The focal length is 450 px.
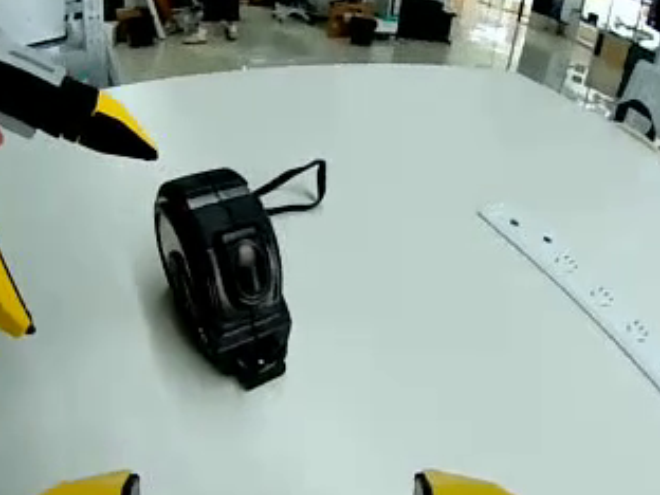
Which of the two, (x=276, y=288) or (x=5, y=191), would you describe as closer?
(x=276, y=288)

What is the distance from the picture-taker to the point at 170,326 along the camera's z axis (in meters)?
0.242

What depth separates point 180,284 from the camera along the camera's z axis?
222mm

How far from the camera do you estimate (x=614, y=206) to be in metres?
0.451

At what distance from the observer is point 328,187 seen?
0.385m

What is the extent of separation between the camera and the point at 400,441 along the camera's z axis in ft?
0.668

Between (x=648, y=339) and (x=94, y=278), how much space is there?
40.9 cm

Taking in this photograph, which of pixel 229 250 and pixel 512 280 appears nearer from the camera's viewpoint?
pixel 229 250

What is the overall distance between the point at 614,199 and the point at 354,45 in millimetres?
4106

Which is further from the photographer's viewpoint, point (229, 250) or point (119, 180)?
point (119, 180)

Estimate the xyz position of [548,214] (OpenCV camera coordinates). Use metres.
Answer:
(0.216, -0.033, 0.403)

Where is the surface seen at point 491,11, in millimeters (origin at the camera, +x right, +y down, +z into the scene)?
(2245, -3158, 5147)

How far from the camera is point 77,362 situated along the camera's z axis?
21.1 centimetres

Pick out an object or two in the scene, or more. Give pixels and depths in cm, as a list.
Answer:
- strap (290,187): 37.8 cm

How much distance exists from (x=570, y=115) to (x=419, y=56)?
369.5 cm

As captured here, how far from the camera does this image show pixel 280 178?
368mm

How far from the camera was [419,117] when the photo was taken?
558 millimetres

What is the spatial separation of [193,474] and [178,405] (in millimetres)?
40
